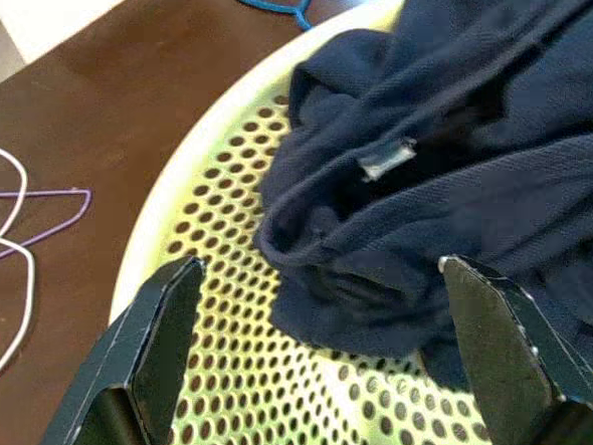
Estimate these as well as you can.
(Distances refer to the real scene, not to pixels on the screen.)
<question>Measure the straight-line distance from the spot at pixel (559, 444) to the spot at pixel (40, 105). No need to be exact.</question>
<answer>594 mm</answer>
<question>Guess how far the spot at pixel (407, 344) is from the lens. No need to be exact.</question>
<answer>199 mm</answer>
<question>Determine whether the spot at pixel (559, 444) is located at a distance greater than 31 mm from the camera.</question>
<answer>yes</answer>
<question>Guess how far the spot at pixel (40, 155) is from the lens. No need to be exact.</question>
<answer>452 mm</answer>
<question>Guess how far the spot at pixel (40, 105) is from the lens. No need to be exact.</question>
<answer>499 mm</answer>
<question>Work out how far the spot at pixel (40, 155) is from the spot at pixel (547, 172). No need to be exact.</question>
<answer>496 mm</answer>
